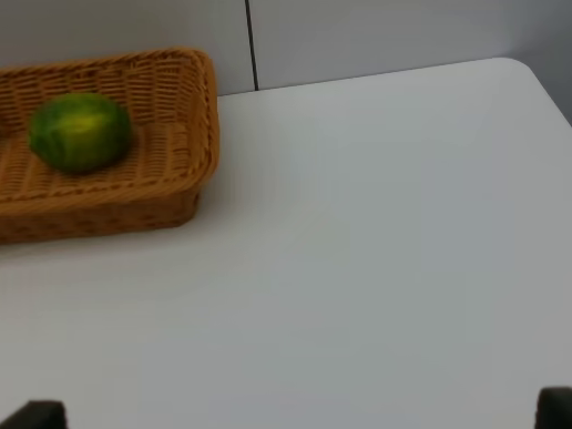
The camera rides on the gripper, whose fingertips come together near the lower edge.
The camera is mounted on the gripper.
distance from fingertips to the tan basket at <146, 198> = 38.3 cm.
